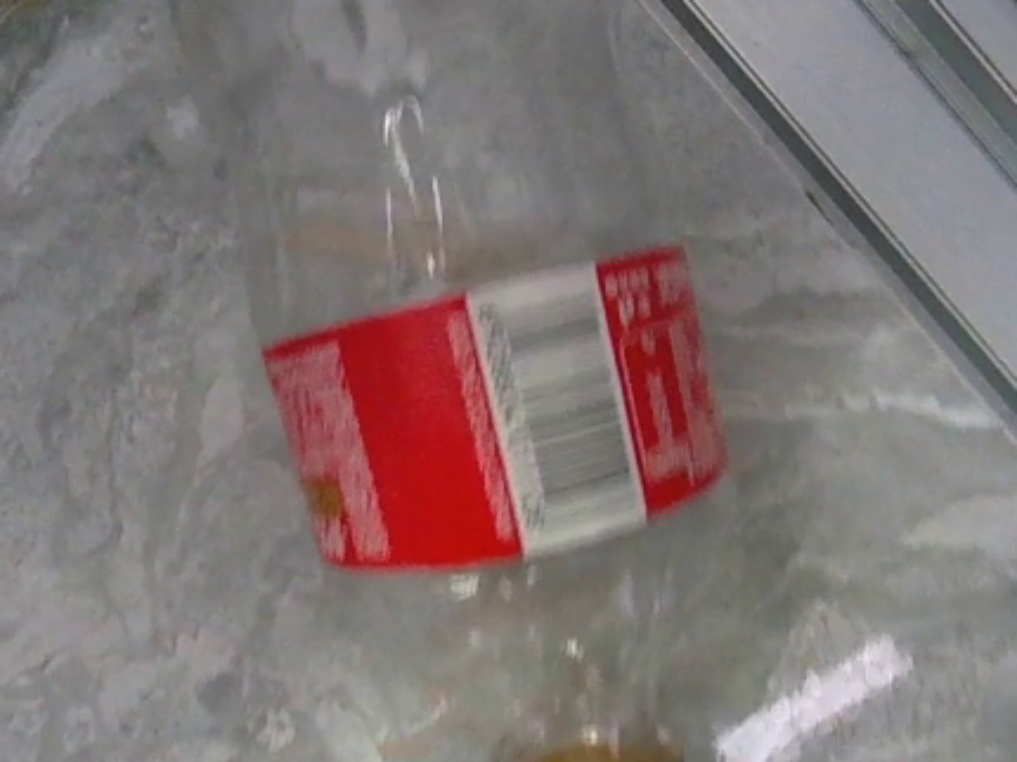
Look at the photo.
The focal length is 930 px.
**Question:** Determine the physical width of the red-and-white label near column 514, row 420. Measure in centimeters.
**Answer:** About 3.1 cm, judging by the image.

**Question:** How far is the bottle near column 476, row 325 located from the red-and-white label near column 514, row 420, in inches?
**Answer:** Straight line: 0.4 in.

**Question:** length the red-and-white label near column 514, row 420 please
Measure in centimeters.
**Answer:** I'd put the red-and-white label near column 514, row 420 at 5.3 cm.

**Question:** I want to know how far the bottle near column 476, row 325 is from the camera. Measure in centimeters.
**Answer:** About 10.3 cm from the camera.

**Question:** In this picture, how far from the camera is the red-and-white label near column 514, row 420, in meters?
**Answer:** Around 0.104 m.

